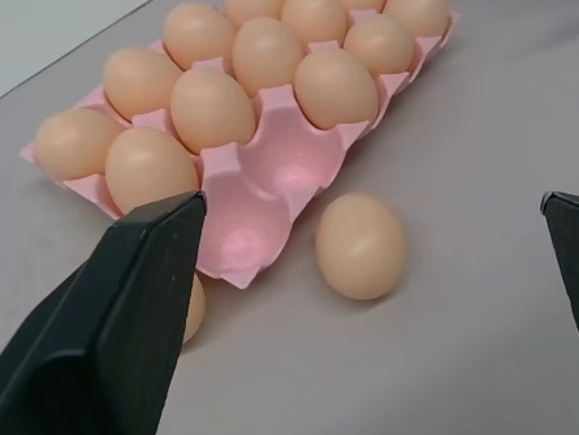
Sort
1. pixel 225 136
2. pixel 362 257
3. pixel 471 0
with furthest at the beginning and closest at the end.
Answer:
1. pixel 471 0
2. pixel 225 136
3. pixel 362 257

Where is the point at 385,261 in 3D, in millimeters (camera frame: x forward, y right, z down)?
(206, 39, 17)

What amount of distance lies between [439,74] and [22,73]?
0.862ft

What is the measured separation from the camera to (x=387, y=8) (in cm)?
30.6

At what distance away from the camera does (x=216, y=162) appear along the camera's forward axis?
0.23m

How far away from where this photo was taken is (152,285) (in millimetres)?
75

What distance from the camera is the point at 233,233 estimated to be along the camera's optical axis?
0.762 feet

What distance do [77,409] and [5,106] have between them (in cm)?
30.3

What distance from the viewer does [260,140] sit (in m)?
0.25

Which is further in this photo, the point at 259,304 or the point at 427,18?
the point at 427,18

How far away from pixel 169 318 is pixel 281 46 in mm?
202

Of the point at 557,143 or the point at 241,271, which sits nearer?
the point at 241,271

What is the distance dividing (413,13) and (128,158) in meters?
0.18

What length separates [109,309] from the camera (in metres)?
0.07

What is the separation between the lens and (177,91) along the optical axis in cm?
24.0

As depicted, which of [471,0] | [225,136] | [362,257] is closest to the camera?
[362,257]

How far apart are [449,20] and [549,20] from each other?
0.304 ft

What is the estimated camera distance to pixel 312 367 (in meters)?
0.21

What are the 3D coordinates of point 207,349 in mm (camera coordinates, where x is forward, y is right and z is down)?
(215, -33, 53)

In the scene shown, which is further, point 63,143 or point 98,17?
point 98,17

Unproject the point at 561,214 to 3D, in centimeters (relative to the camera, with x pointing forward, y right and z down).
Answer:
(9.6, 5.3, -0.1)

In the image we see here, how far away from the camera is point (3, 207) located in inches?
10.56

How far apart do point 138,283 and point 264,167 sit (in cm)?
18.5
